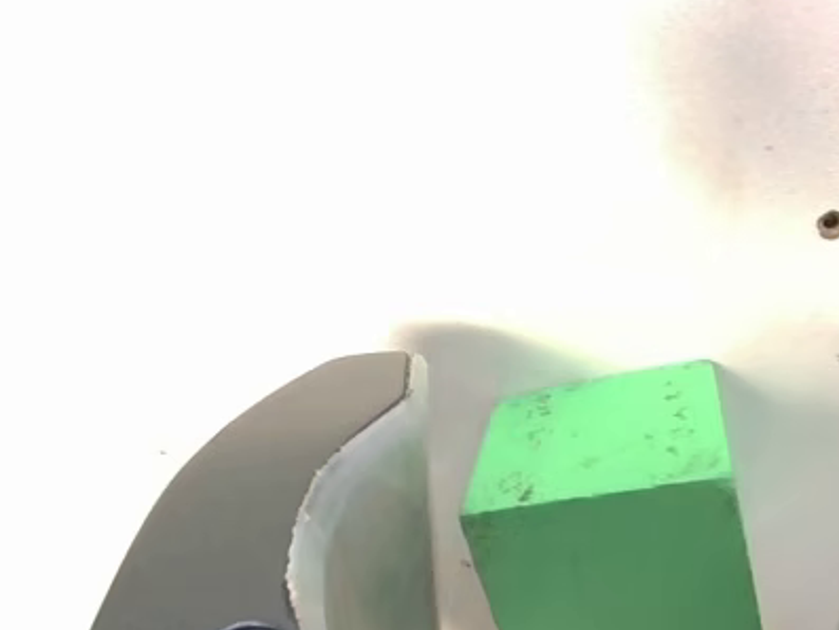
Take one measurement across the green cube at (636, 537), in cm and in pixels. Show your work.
Physical span: about 3.8 cm
Opposite edges: (475, 566), (740, 520)
Span in the image = sqrt((740 - 475)^2 + (566 - 520)^2) = 269 px
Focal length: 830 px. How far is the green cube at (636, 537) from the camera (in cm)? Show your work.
Distance = focal length * physical span / span in the image = 830 * 3.8 / 269 = 11.7 cm
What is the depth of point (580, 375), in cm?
15.1
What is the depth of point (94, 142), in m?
0.15
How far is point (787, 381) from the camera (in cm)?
14.3
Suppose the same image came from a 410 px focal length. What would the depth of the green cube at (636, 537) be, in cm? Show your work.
Distance = focal length * physical span / span in the image = 410 * 3.8 / 269 = 5.8 cm
